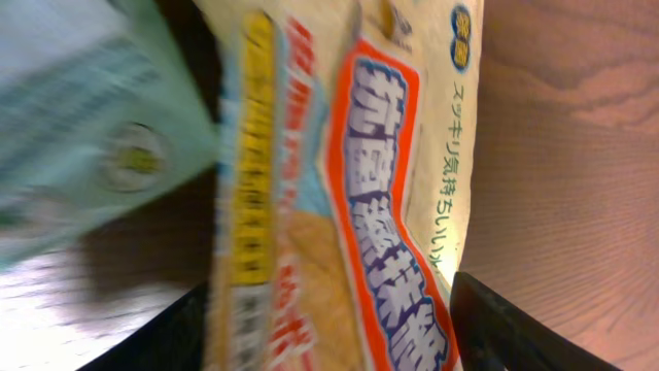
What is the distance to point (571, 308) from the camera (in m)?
0.255

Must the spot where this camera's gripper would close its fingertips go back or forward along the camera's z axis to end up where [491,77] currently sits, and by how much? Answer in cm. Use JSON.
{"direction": "forward", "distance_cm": 6.7}

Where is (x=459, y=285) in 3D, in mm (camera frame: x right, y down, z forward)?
(35, 27, 87)

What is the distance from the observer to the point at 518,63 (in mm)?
170

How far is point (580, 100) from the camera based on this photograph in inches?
8.15

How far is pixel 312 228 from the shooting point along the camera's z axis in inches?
3.29

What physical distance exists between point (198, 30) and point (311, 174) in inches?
2.12

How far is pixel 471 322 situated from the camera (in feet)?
0.265

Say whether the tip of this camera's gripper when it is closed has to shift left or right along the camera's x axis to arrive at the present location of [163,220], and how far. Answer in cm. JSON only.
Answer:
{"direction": "left", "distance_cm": 4.8}

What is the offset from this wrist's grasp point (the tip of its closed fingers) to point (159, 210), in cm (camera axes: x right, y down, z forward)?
(-4.9, -2.7, 0.3)

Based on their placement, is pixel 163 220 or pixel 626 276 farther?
pixel 626 276

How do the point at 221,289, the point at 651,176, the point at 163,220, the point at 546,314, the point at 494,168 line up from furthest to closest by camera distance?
the point at 651,176 > the point at 546,314 > the point at 494,168 > the point at 163,220 > the point at 221,289

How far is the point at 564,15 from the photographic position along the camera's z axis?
0.183 metres

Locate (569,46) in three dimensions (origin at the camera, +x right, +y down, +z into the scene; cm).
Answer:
(14.0, -7.9, 19.1)

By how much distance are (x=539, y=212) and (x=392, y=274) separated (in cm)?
16.3

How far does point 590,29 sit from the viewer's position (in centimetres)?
19.9

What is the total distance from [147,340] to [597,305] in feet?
1.149

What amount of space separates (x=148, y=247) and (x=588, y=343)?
0.355m

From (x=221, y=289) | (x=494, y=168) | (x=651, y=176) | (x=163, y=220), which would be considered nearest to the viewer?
(x=221, y=289)

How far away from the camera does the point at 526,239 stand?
0.204 meters

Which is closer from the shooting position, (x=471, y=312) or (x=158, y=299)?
(x=471, y=312)

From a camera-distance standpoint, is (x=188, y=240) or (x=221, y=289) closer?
(x=221, y=289)

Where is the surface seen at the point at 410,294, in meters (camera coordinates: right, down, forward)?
(0.023, 0.030, 0.090)

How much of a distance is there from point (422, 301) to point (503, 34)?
0.453 ft

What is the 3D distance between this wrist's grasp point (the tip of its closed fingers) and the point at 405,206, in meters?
0.037

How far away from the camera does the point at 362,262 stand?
0.088 meters

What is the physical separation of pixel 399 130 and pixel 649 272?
39.7 cm
